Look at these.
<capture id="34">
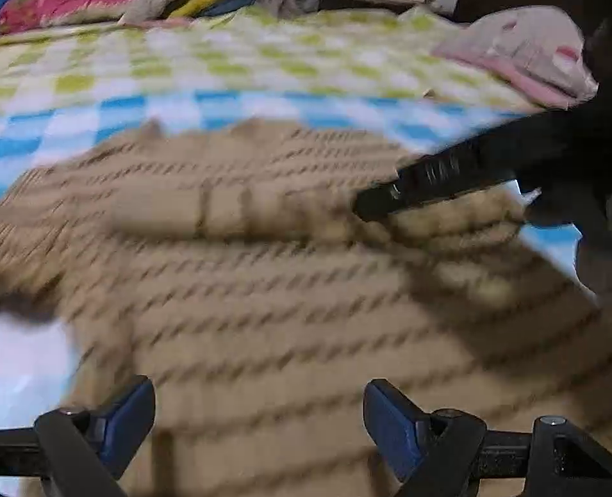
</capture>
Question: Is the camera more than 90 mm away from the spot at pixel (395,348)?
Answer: yep

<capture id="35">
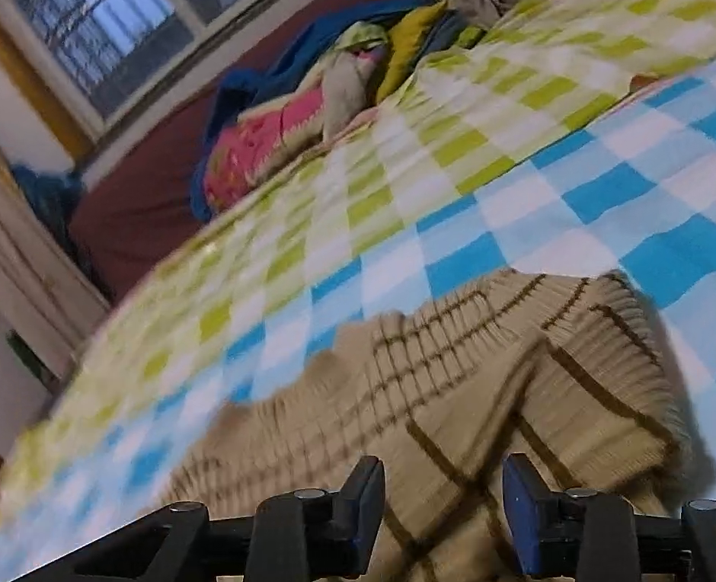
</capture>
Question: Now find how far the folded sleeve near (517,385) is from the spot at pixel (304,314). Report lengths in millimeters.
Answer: Roughly 307 mm in a straight line.

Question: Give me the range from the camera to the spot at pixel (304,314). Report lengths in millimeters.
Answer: The camera is 489 mm from the spot at pixel (304,314).

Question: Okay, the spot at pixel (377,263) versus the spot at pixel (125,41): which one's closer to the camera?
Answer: The spot at pixel (377,263) sits closer.

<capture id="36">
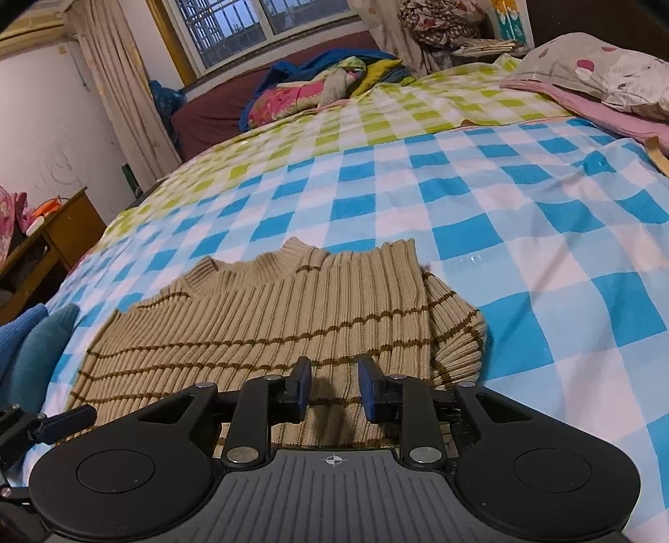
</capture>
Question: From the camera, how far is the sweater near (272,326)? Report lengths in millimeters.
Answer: The camera is 231 mm from the sweater near (272,326).

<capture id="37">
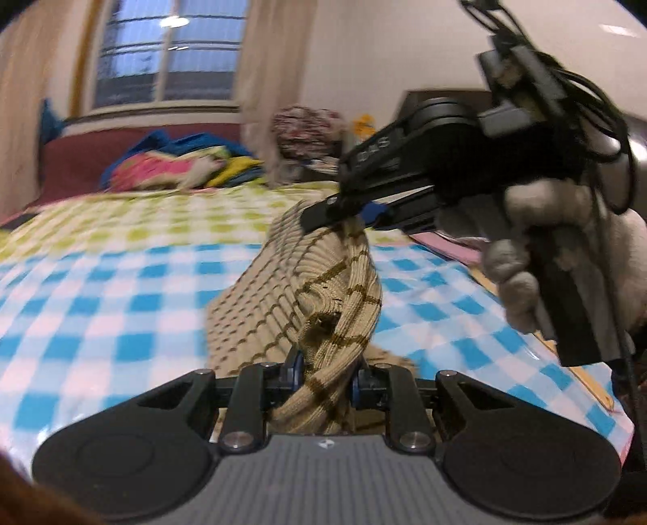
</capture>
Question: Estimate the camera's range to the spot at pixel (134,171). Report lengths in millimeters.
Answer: Looks like 1457 mm.

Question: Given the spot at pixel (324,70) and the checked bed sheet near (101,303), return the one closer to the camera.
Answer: That's the checked bed sheet near (101,303).

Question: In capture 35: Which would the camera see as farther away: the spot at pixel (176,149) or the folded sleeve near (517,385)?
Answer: the spot at pixel (176,149)

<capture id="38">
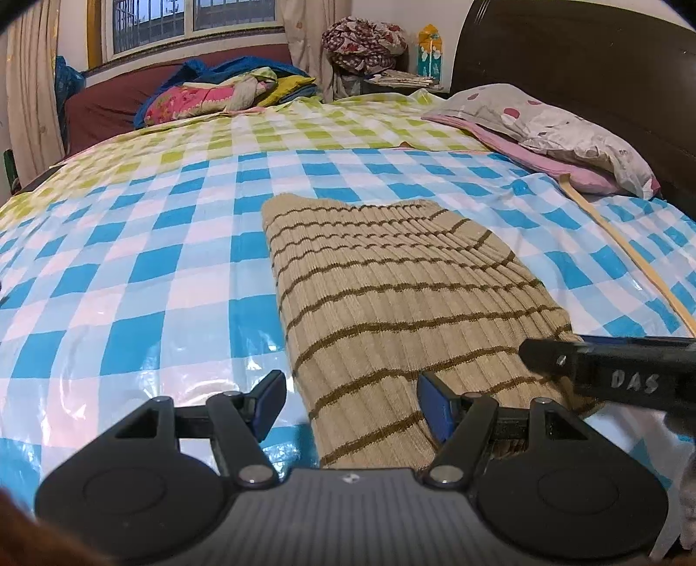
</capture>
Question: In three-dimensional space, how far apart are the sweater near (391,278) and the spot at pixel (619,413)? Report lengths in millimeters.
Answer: 213 mm

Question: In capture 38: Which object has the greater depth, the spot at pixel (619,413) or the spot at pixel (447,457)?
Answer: The spot at pixel (619,413), by depth.

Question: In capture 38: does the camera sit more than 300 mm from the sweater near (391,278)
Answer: nope

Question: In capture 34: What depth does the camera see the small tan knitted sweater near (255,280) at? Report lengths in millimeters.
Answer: Approximately 251 mm.

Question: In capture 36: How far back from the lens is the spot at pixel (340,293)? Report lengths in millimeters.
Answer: The camera is 231 mm from the spot at pixel (340,293).

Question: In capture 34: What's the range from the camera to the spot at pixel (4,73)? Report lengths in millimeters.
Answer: Looks like 642 mm.

